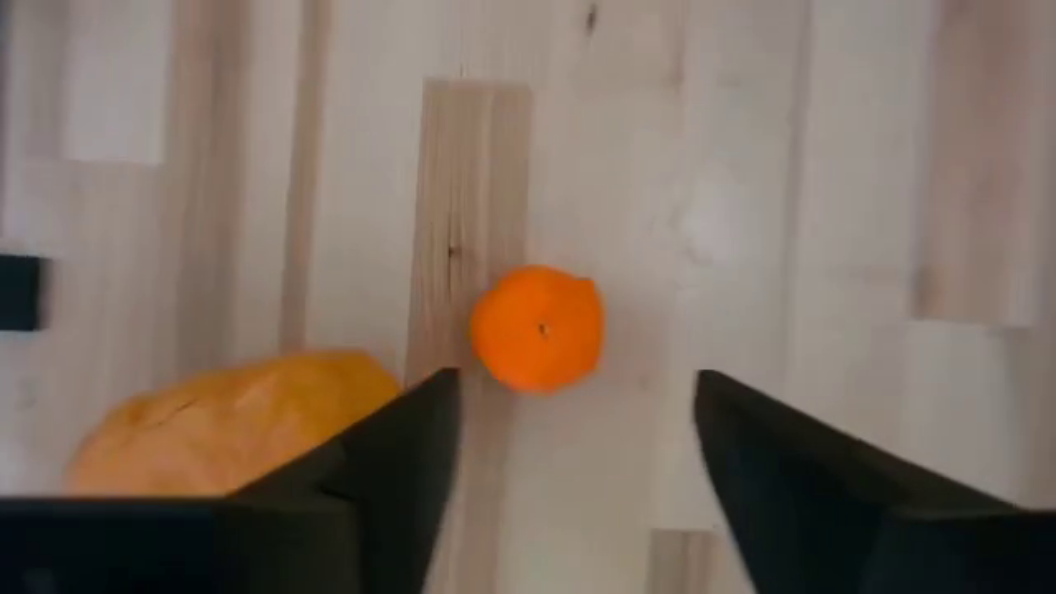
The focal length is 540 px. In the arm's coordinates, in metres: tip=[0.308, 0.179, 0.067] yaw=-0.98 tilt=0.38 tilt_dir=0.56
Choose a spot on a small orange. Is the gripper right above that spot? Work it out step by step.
Small orange: pixel (538, 327)
Where the gripper would land: (565, 367)
Offset right in the picture ≈ -0.008 m
Offset up in the picture ≈ 0.011 m
Picture right, in the arm's axes = (cos(yaw), sin(yaw)) = (cos(-0.98), sin(-0.98)) = (0.557, -0.830)
Picture up, in the arm's axes = (-sin(yaw), cos(yaw)) = (0.830, 0.557)
Move = offset right × picture right + offset up × picture up = -0.008 × (0.557, -0.830) + 0.011 × (0.830, 0.557) = (0.005, 0.013) m
Goal = tip + move = (0.308, 0.179) + (0.005, 0.013) = (0.313, 0.192) m
Length of the move = √(0.005² + 0.013²) = 0.014 m
Lined up (within 0.02 m)? 0.014 < 0.02, so yes
